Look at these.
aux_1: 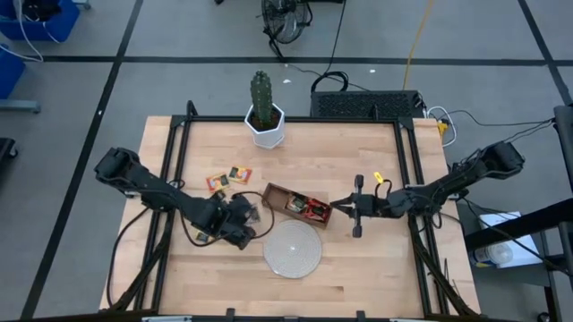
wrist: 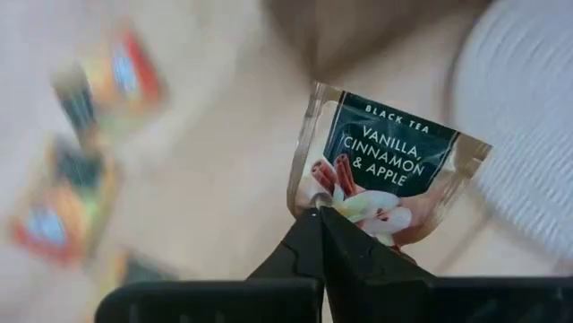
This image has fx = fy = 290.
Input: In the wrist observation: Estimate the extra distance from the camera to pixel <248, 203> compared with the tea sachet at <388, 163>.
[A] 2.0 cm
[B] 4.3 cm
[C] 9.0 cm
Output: C
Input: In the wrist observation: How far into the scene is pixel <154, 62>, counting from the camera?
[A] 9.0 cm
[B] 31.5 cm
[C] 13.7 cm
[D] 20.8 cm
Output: D
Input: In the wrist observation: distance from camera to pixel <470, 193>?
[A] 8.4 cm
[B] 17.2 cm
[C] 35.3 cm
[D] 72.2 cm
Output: B
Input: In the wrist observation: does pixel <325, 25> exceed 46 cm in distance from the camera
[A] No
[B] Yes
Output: A
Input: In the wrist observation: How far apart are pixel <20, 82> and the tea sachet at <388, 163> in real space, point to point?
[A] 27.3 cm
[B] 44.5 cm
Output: A
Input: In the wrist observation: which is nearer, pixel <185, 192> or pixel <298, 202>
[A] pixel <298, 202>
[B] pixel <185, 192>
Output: A
